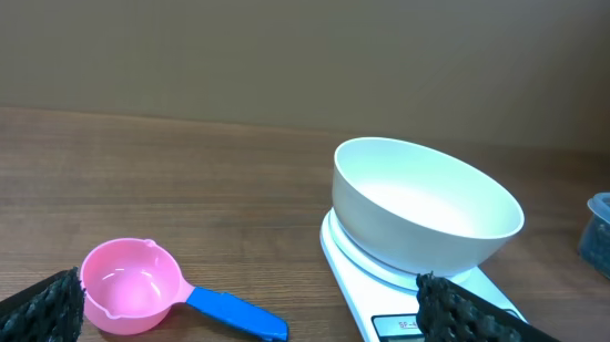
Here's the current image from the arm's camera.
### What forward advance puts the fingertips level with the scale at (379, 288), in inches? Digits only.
6.3

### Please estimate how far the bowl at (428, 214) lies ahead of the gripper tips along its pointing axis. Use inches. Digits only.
9.9

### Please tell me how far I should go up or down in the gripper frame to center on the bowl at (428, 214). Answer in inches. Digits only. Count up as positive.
-5.7

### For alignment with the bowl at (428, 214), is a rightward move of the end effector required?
Yes

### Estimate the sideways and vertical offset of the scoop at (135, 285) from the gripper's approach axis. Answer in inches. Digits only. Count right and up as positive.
(-3.9, -5.6)

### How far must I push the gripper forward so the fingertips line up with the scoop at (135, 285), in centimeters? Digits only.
14.7

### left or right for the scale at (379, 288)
right

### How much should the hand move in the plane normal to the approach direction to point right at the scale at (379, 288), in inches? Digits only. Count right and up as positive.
(4.2, -6.3)

